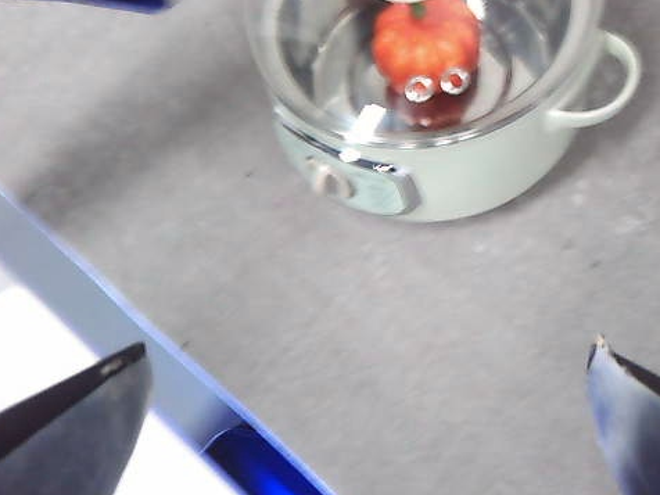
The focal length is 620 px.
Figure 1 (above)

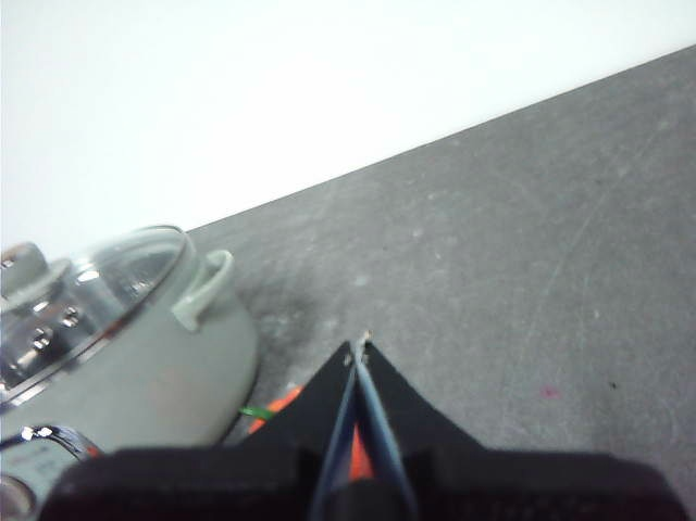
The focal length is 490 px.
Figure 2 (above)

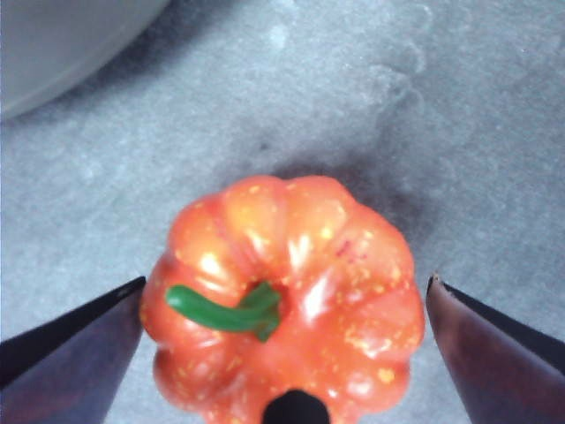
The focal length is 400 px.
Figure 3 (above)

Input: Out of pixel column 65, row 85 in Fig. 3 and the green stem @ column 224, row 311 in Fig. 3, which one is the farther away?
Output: The more distant is pixel column 65, row 85 in Fig. 3.
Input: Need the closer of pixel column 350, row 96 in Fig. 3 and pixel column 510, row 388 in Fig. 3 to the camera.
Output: Pretty sure it's pixel column 510, row 388 in Fig. 3.
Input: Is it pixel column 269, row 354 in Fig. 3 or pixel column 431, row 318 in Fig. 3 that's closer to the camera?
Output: Closer: pixel column 269, row 354 in Fig. 3
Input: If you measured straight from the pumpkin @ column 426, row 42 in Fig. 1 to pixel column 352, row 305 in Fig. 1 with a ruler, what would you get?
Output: About 20.7cm, straight-line.
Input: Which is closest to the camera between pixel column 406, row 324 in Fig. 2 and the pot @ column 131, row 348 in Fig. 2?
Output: The pot @ column 131, row 348 in Fig. 2 is closer.
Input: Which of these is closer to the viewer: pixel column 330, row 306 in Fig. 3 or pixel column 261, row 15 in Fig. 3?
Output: I'd say pixel column 330, row 306 in Fig. 3.
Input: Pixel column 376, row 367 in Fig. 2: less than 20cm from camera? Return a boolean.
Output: true
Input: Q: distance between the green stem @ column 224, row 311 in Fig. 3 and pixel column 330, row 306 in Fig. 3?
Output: Close to 2.5cm.
